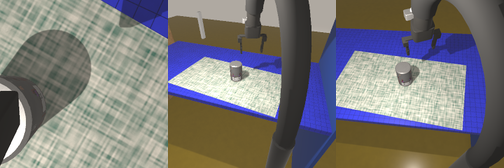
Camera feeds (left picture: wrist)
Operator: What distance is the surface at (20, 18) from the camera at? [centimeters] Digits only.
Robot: 32
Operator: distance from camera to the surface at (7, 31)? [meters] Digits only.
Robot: 0.32
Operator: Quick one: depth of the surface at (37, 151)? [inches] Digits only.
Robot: 13
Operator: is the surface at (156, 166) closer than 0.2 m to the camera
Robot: no
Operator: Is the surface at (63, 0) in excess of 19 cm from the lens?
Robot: yes
